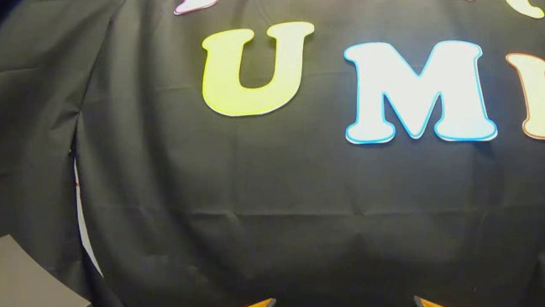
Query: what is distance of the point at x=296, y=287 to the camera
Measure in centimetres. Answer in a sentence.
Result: The z-distance from the camera to the point at x=296, y=287 is 61.5 cm.
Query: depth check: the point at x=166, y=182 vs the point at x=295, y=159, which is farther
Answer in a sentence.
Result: As for the point at x=166, y=182 and the point at x=295, y=159, the farther away is the point at x=166, y=182.
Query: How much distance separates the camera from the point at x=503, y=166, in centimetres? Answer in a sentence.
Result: The point at x=503, y=166 is at a depth of 47.5 cm.
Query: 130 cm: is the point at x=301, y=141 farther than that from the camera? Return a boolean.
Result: false
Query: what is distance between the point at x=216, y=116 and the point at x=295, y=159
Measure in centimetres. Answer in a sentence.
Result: Measured in 3D, the distance from the point at x=216, y=116 to the point at x=295, y=159 is 26.5 cm.
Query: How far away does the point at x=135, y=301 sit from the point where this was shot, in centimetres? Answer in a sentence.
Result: The distance from the camera to the point at x=135, y=301 is 75.4 cm.
